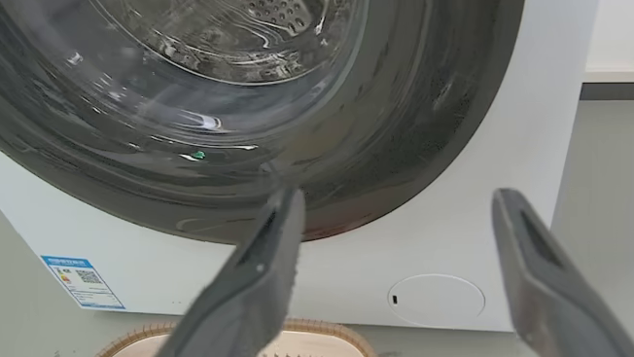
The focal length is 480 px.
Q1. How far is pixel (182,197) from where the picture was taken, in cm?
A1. 47.9 cm

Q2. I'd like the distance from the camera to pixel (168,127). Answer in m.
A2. 0.459 m

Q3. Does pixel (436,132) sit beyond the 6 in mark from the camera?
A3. yep

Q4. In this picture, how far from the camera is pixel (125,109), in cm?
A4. 46.1 cm

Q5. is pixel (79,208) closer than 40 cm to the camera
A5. nope

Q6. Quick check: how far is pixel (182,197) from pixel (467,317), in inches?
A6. 14.4 in

